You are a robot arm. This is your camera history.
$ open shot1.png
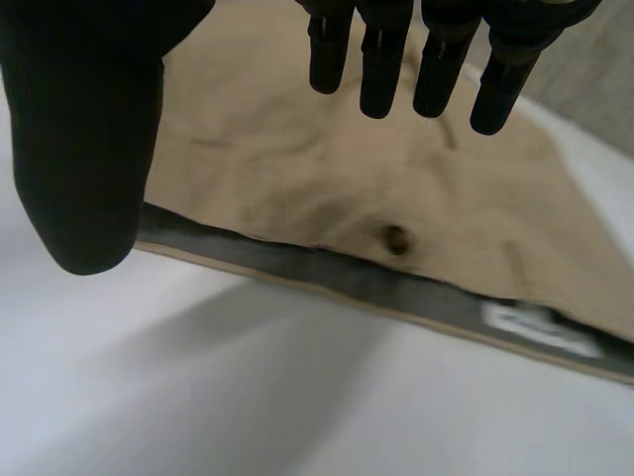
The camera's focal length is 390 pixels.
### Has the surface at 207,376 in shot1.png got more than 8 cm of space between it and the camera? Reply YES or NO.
YES

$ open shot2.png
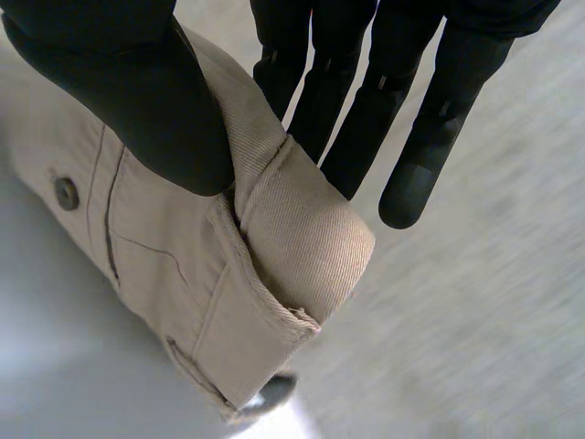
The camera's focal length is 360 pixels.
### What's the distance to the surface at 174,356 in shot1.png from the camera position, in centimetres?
around 16.2 cm

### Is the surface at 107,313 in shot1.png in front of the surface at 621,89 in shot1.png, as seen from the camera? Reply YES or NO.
YES

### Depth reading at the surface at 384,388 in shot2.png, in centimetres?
around 47.1 cm

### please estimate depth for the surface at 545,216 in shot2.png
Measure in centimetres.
around 47.0 cm

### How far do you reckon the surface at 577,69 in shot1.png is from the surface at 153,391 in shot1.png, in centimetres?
around 73.8 cm

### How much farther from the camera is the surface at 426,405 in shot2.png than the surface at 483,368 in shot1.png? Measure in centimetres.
27.0 cm

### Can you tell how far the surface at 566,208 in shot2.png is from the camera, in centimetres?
around 46.7 cm

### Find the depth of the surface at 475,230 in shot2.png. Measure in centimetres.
around 48.3 cm

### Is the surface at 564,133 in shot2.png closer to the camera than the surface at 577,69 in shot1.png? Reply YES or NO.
YES

